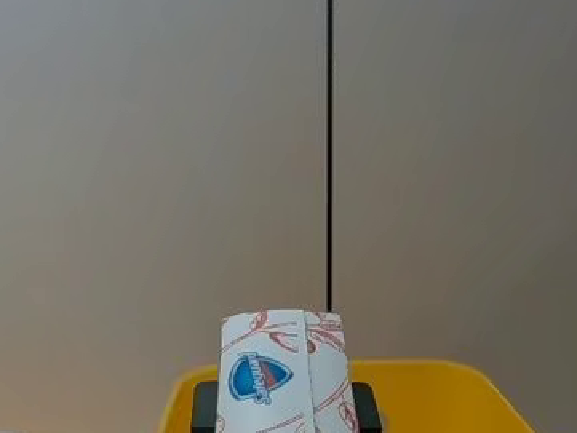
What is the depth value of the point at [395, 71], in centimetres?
42.4
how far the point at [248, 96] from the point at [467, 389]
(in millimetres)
241
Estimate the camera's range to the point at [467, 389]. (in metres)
0.415
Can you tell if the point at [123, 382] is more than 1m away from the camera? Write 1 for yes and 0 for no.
0
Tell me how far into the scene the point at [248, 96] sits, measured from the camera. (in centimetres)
42.2
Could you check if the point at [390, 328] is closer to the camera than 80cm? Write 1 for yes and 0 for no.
1
